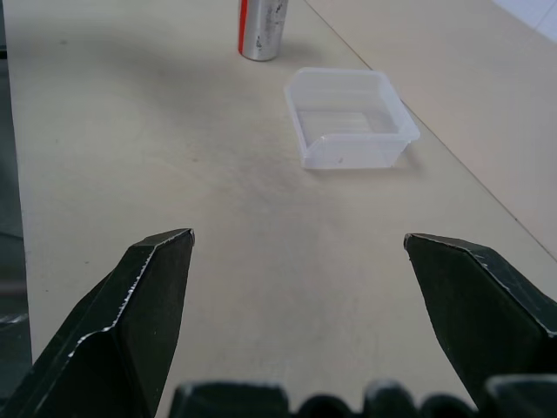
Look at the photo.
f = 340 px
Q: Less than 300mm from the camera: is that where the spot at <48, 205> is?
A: Yes.
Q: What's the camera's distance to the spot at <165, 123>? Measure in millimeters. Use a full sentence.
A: The camera sees the spot at <165, 123> at a depth of 305mm.
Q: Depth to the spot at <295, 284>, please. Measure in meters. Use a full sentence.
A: The depth of the spot at <295, 284> is 0.23m.
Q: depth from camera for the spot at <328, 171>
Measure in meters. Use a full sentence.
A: The spot at <328, 171> has a depth from the camera of 0.30m.
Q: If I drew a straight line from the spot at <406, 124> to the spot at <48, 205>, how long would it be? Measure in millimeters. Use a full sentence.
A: Measured in 3D, the distance from the spot at <406, 124> to the spot at <48, 205> is 302mm.
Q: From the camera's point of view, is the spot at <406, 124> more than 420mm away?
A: No.
